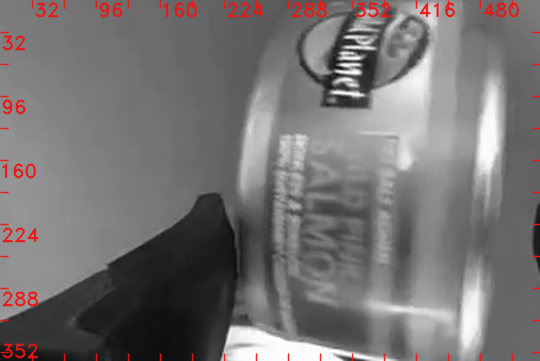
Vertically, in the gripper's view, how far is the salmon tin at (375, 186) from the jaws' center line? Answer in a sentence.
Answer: In the gripper's frame, the salmon tin at (375, 186) sits relative to its pointing line, up or down, at 2 centimetres up.
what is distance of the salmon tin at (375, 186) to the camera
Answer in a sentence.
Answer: The salmon tin at (375, 186) lies at roughly 8 centimetres from the camera.
